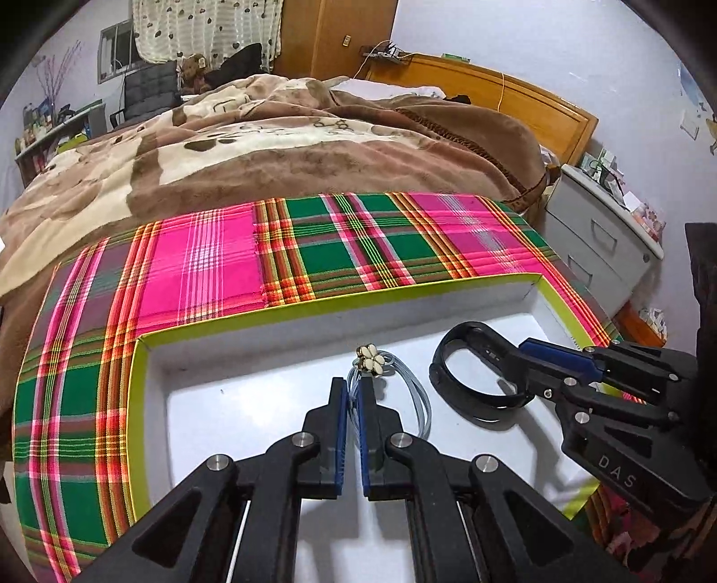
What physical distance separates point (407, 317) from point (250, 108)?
0.923 meters

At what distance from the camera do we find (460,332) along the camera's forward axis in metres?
0.160

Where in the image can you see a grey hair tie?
[424, 404]

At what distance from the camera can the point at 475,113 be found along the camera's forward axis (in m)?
0.615

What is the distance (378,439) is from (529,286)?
0.187m

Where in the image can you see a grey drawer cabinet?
(596,242)

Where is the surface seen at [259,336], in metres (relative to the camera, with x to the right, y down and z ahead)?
(-0.048, 0.012, 0.133)

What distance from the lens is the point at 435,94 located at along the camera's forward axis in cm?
102.6

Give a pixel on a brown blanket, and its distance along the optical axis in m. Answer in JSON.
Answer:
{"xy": [269, 148], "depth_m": 0.472}

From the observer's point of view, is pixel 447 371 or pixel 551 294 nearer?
pixel 447 371

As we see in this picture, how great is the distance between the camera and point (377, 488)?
0.065 m

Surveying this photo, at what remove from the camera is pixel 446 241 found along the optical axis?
0.247m

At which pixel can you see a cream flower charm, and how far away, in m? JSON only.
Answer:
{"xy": [371, 359], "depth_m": 0.139}

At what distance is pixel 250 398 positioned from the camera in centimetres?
12.9

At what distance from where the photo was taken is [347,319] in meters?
0.147

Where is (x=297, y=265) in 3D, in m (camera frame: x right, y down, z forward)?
(-0.042, -0.035, 0.196)

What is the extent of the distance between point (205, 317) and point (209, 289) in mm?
23

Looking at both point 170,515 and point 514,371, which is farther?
point 514,371

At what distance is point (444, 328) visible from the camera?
0.174 m

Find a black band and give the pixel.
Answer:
(453, 341)

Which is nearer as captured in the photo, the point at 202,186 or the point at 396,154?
the point at 202,186
